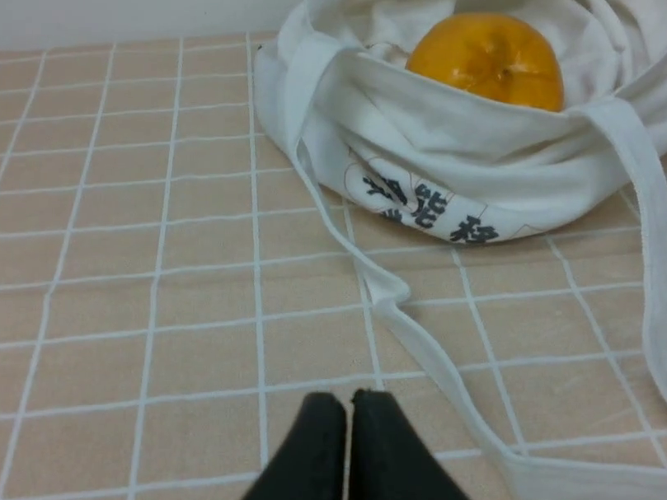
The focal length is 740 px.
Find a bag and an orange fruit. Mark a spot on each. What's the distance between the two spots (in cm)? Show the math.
Bag: at (462, 164), depth ≈ 33.4 cm
Orange fruit: at (486, 61), depth ≈ 34.8 cm
Offset across the image ≈ 5.2 cm
Depth offset = 34.8 - 33.4 = 1.4 cm
Total distance = √(offset across the image² + depth offset²) = √(5.2² + 1.4²) = 5.4 cm
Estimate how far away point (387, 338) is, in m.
0.32
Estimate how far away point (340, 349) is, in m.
0.31
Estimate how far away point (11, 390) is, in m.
0.30
